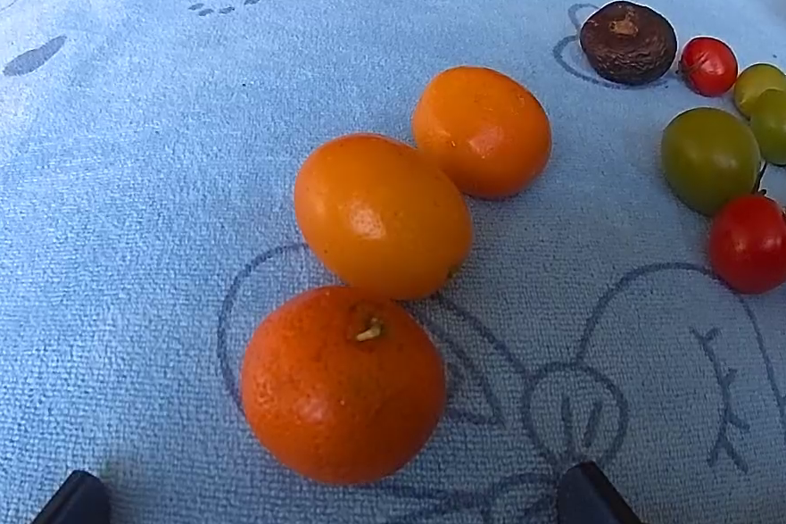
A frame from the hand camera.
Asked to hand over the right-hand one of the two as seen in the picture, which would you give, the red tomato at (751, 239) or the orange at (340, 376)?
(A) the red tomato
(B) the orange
(A)
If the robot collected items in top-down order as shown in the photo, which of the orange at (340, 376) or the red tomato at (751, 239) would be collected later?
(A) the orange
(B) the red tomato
(A)
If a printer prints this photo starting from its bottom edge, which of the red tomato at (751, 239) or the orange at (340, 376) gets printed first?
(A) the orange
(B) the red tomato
(A)
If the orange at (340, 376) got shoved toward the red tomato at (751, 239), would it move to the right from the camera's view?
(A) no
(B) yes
(B)
